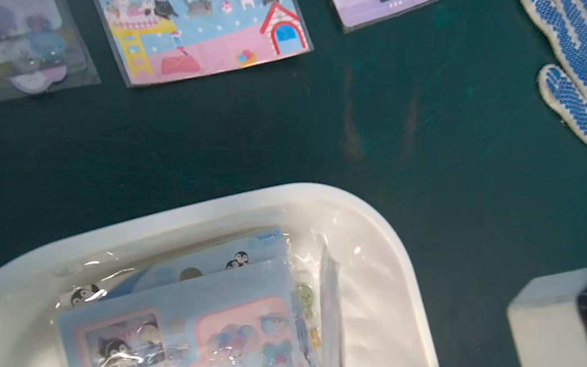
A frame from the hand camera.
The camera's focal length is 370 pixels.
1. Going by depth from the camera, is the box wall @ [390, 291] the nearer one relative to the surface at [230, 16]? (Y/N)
Y
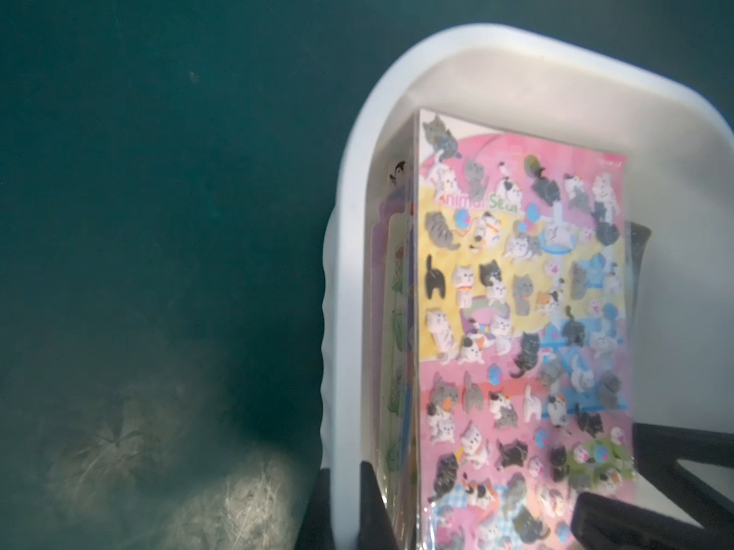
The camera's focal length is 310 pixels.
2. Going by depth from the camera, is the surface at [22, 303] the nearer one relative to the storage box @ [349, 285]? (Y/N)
N
